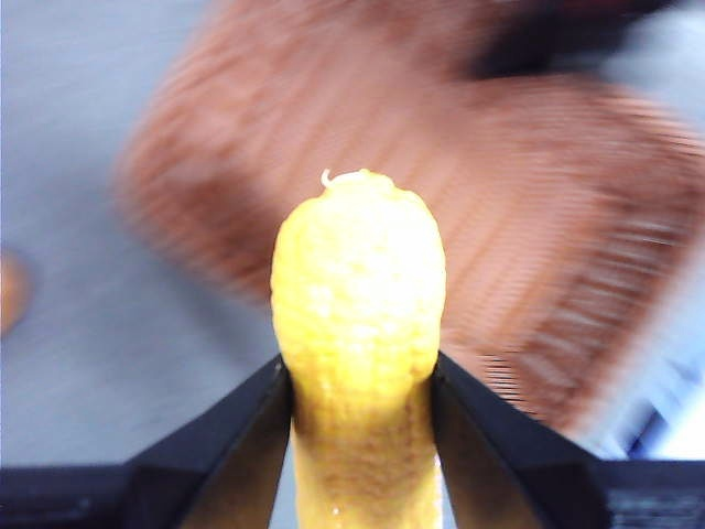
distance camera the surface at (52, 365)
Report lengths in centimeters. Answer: 34.5 centimeters
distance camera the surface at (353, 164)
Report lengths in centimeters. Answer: 33.4 centimeters
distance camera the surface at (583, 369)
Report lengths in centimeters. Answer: 30.9 centimeters
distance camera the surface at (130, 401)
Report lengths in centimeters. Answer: 34.3 centimeters
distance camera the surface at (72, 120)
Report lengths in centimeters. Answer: 42.0 centimeters
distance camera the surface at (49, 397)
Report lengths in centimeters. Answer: 33.7 centimeters
